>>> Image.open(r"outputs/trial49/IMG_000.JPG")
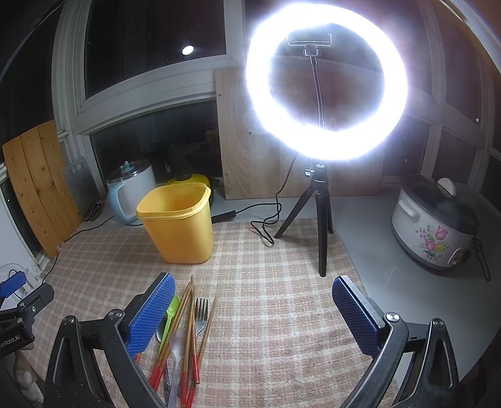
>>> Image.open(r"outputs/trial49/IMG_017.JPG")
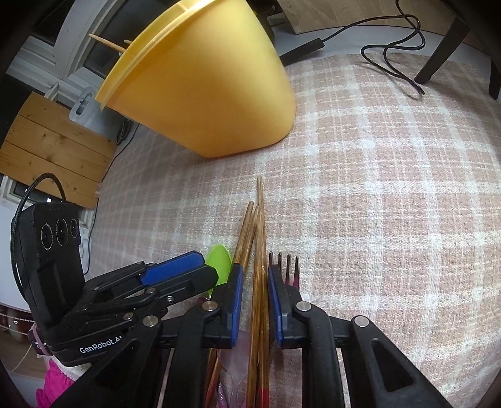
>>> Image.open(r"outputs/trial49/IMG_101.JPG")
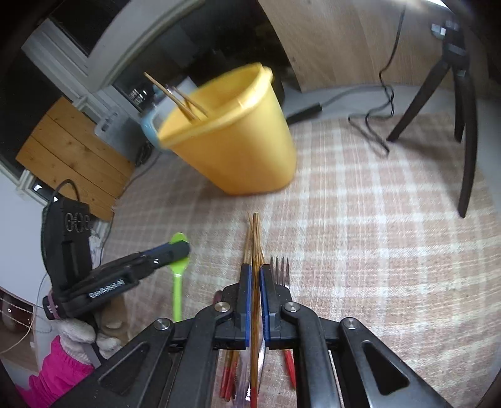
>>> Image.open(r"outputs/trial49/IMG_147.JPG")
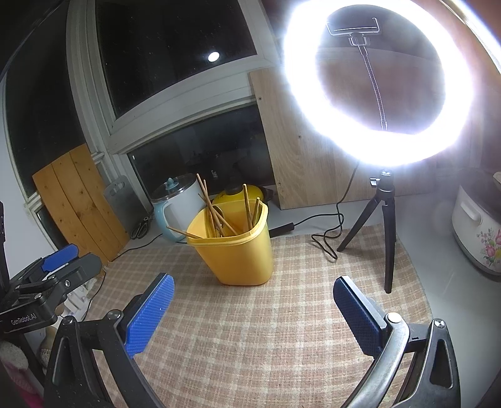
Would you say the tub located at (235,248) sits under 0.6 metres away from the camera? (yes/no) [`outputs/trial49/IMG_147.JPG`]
Yes
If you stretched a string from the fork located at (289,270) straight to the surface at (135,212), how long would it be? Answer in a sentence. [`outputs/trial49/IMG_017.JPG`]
That's roughly 0.267 metres.
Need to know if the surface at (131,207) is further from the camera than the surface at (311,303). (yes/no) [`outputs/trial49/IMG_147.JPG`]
Yes
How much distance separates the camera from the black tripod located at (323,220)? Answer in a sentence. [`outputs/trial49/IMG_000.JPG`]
I'd say 0.333 metres.
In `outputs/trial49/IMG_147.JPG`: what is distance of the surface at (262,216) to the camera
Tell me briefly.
0.322 metres or so.
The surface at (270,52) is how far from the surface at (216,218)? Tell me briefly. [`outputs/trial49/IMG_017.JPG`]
approx 0.154 metres
